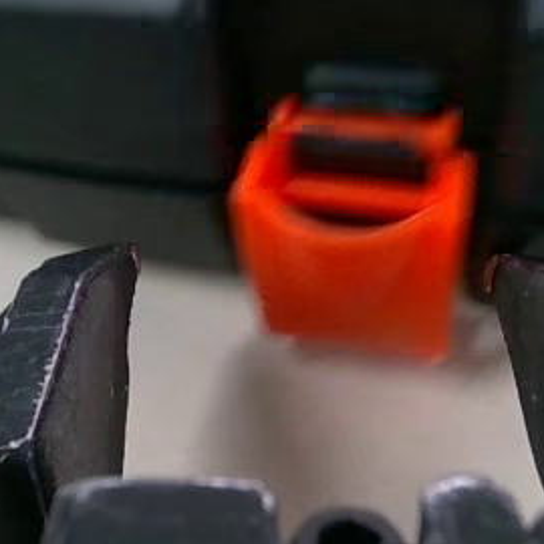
A grasp on the small orange latch requires a jaw opening of about 2.9 cm.
